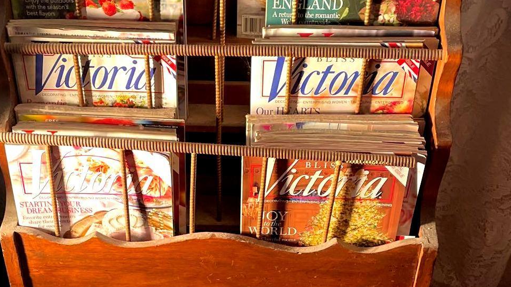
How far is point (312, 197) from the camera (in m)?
1.095
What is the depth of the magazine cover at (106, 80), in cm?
105.0
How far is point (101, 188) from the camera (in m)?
1.105
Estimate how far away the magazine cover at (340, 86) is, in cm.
103.7
